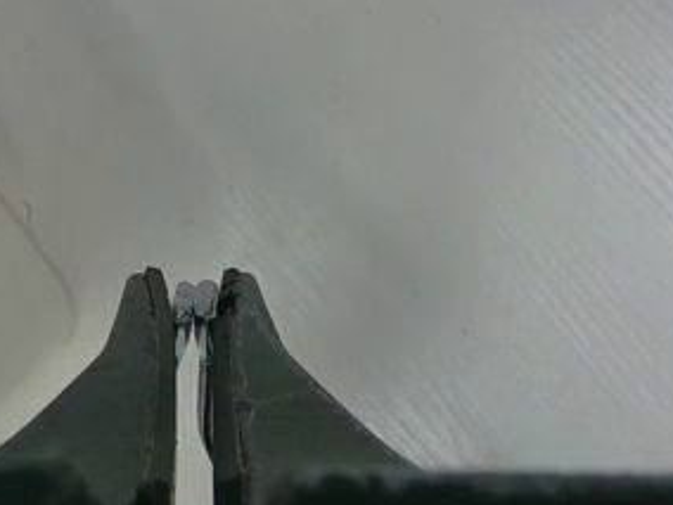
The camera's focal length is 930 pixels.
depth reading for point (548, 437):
16.3 in
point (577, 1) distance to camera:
14.5 in
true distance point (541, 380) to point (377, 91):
5.5 in
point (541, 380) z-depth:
16.1 in
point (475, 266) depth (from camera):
15.8 in
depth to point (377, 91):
15.4 in
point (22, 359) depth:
15.1 in
